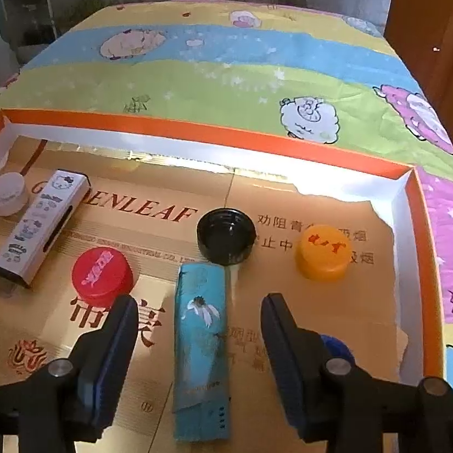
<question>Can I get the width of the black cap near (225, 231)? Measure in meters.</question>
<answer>About 0.029 m, judging by the image.</answer>
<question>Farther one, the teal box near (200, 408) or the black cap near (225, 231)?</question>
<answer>That would be the black cap.</answer>
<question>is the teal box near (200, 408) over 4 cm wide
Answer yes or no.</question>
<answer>No</answer>
